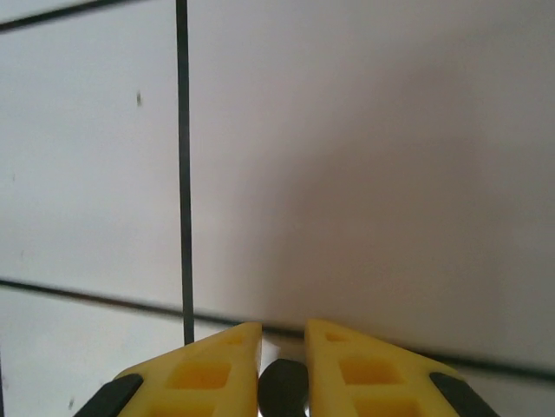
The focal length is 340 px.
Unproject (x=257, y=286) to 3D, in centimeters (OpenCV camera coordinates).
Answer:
(-0.6, 2.1, 9.8)

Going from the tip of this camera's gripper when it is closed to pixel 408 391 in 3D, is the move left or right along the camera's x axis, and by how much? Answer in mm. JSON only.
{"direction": "right", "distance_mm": 20}

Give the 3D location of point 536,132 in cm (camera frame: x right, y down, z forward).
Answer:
(5.5, -1.7, 7.1)

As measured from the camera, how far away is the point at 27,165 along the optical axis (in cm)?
13.0

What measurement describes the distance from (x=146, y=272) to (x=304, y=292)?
0.054 meters

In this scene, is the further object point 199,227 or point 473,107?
point 199,227

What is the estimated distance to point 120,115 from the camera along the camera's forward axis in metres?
0.111

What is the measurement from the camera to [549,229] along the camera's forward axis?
0.072 meters

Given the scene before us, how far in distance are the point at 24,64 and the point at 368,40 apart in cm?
12.4

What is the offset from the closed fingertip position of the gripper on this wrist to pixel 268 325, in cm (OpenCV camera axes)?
(-0.5, -0.2, 0.5)

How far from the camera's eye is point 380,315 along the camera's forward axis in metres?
0.087

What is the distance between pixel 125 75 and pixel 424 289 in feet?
0.355

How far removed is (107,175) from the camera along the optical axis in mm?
115

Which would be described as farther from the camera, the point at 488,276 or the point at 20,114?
the point at 20,114

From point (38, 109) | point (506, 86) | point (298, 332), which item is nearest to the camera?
point (506, 86)

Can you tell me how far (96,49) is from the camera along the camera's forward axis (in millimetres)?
112

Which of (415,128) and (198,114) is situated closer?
(415,128)

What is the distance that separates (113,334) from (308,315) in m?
0.074

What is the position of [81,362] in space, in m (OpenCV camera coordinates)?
(-0.074, 0.057, 0.128)

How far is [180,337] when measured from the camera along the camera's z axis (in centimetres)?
11.0

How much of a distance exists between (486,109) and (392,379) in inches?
2.38

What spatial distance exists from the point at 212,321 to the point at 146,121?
66 millimetres

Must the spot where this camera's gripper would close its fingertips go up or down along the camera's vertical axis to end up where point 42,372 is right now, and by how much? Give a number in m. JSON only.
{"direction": "down", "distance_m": 0.030}

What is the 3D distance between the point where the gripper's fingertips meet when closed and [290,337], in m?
0.004

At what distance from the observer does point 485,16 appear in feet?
0.239

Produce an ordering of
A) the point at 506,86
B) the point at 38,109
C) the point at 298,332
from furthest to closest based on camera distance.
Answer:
the point at 38,109 → the point at 298,332 → the point at 506,86

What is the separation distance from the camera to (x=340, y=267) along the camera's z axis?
0.089m
